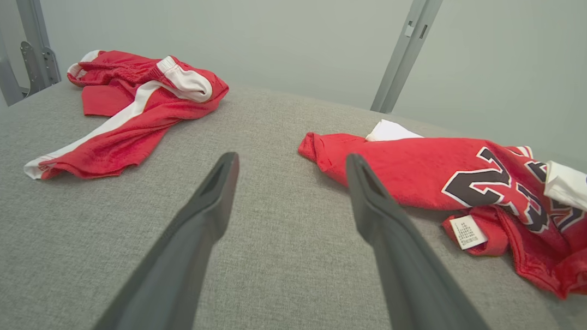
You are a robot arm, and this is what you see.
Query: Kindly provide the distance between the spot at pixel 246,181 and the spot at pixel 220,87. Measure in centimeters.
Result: 15.1 cm
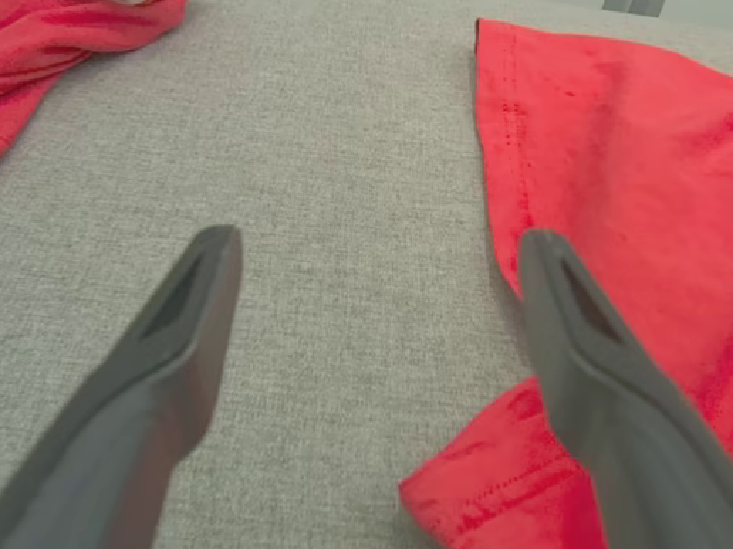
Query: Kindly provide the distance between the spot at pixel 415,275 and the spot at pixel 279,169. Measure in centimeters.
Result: 7.0 cm
